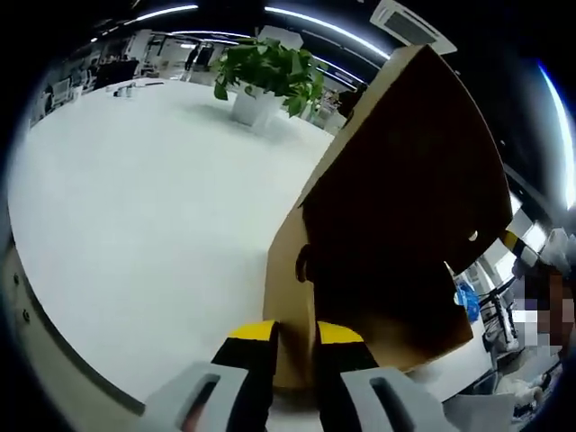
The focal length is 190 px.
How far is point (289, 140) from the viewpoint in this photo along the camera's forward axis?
0.55 m

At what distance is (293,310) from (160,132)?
1.417ft

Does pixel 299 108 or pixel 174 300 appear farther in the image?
pixel 299 108

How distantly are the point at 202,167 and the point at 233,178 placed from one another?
5.8 cm

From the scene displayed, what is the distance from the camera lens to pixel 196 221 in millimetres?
204

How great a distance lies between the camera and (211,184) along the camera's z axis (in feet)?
0.84

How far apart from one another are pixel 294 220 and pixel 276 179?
20.8 cm

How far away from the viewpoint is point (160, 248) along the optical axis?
16.0 centimetres

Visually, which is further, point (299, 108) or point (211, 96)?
point (211, 96)

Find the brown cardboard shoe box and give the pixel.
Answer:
(290,297)

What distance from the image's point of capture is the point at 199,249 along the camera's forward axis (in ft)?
0.60

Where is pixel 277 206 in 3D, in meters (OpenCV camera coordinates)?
(-0.029, -0.044, 0.294)

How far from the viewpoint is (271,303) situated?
15.4 cm

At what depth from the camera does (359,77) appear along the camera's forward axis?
156.46 inches

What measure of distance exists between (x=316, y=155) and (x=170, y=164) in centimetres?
43.6

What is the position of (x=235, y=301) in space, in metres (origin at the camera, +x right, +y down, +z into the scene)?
(-0.058, 0.063, 0.167)

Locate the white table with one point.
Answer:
(135, 207)

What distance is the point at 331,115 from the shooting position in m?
2.39
